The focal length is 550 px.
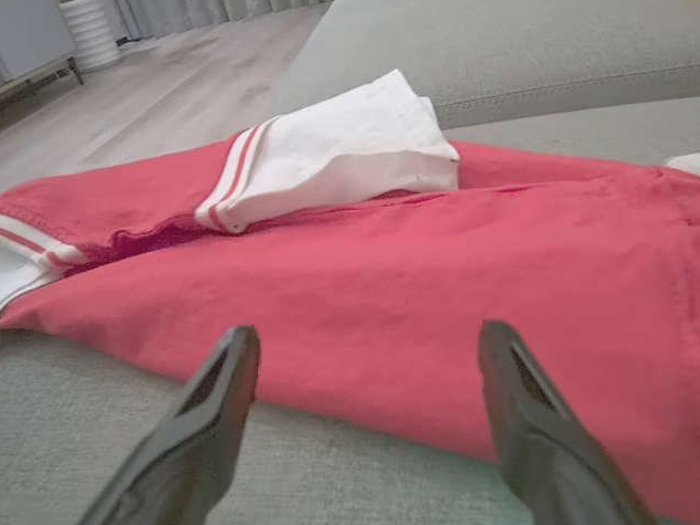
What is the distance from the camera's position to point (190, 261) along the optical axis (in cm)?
21.8

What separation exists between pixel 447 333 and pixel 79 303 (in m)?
0.148

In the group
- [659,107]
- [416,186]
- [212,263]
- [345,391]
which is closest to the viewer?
[345,391]

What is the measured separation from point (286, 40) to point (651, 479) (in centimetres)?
287.7

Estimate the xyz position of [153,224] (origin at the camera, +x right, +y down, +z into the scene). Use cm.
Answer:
(-9.1, -1.7, 25.6)

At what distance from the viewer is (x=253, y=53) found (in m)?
2.627

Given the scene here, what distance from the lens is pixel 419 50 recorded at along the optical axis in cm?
61.6

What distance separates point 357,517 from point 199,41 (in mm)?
3453

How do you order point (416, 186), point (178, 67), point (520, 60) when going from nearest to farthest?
1. point (416, 186)
2. point (520, 60)
3. point (178, 67)

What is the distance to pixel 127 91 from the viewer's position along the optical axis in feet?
8.328

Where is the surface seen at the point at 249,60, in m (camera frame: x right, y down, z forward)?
(-0.453, -0.910, 2.523)

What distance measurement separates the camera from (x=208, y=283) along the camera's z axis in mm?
200

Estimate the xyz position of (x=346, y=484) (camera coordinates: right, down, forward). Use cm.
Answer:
(-0.1, 6.4, 15.3)

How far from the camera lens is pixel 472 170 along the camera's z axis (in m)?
0.264

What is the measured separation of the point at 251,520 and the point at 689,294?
13.1 centimetres

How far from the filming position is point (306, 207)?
0.260m

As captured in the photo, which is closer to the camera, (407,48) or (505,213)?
(505,213)

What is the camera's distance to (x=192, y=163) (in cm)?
30.1

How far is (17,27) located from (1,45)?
147 millimetres

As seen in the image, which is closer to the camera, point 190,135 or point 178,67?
point 190,135

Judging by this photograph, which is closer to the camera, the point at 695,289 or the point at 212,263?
the point at 695,289

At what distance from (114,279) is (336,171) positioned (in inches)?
4.30

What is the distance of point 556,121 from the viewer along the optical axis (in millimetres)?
356
